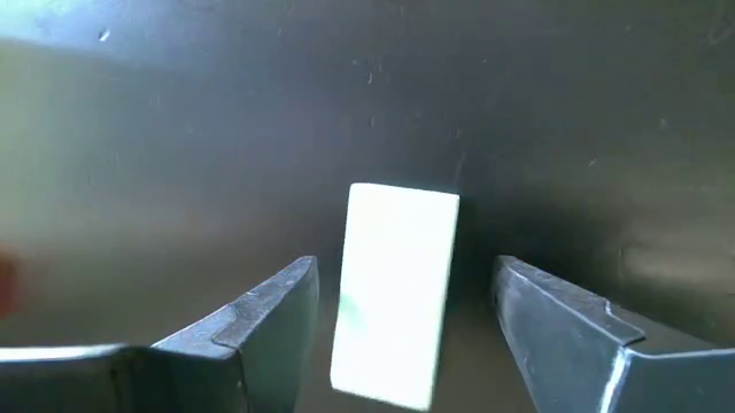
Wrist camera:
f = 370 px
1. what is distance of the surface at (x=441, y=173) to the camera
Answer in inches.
Depth: 4.4 in.
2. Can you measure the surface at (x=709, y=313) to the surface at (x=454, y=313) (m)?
They're about 0.066 m apart.
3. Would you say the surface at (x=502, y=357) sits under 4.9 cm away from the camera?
no
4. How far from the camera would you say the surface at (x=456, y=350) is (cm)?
11.5 cm, roughly.
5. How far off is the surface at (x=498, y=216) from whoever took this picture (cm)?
It's 10.9 cm away.
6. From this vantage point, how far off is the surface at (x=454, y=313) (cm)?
Somewhere near 11.4 cm.
